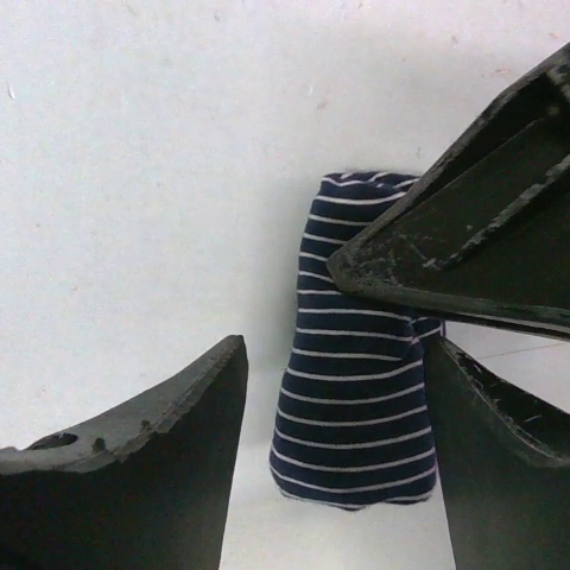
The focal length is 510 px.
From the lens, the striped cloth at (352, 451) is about 151 millimetres away.
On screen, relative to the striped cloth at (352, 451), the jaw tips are higher.
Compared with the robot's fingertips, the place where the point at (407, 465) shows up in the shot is lower.
